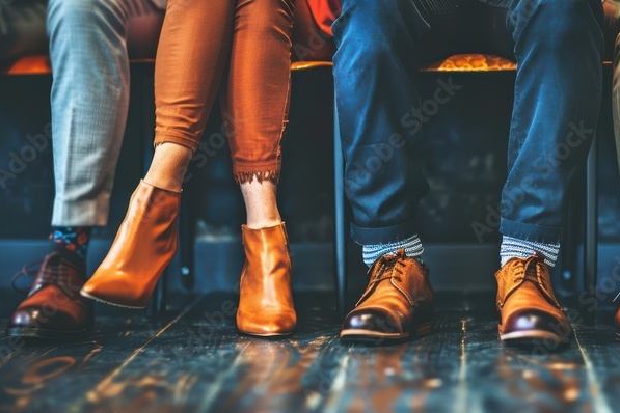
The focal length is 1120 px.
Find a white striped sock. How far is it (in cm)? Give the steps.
Location: (393, 248)
Endpoints: (362, 254), (423, 245)
Size in pixels = √((423 - 362)² + (254 - 245)²) = 62 px
Actual size ≈ 9.8 cm
Distance from the camera = focal length × actual size / size in pixels = 1120 × 9.8 / 62 = 177.0 cm
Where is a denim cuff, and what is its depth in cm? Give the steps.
Location: (384, 233)
Endpoints: (352, 238), (415, 229)
Size in pixels = √((415 - 352)² + (238 - 229)²) = 64 px
Actual size ≈ 10.1 cm
Distance from the camera = focal length × actual size / size in pixels = 1120 × 10.1 / 64 = 176.8 cm
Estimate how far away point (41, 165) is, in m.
2.131
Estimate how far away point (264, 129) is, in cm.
179.5
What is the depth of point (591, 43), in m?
1.734
